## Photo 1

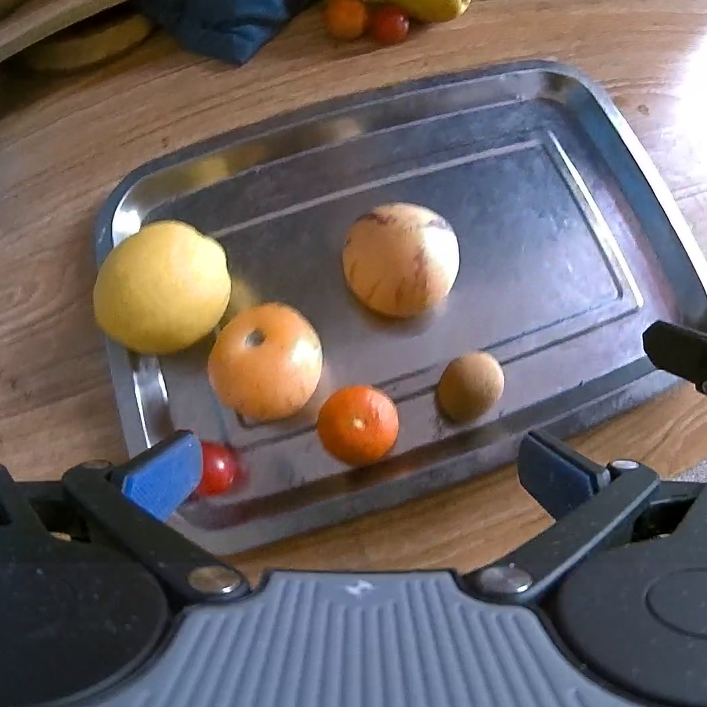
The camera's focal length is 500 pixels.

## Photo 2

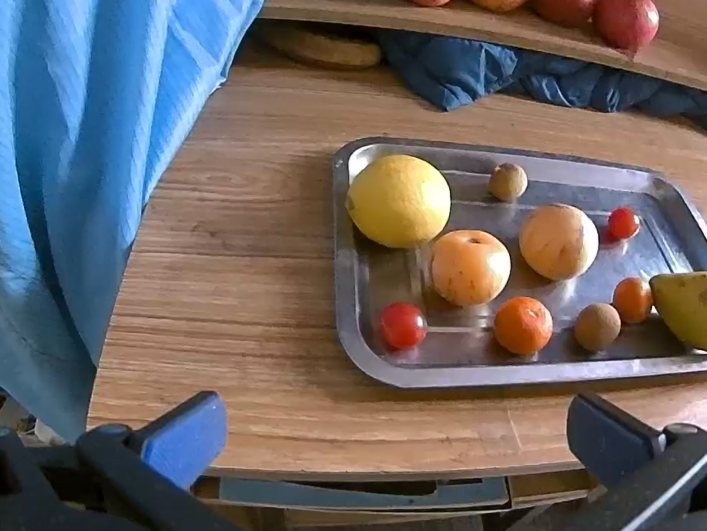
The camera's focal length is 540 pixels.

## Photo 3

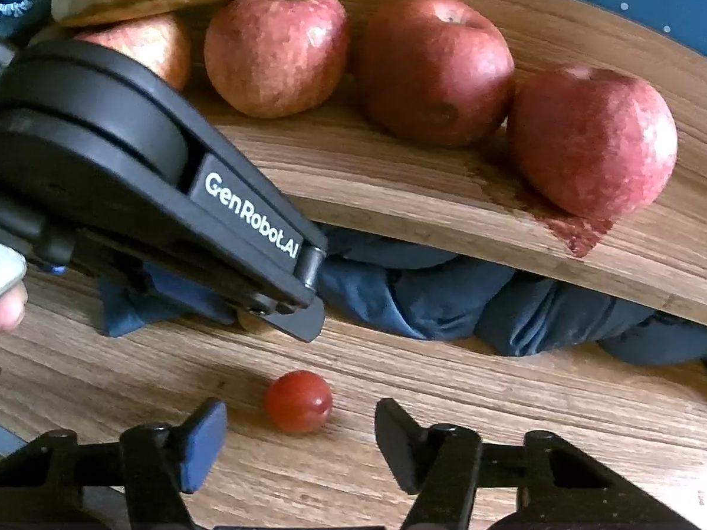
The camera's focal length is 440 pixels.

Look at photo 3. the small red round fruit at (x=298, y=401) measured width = 27 mm
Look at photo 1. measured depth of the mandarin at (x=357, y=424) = 194 mm
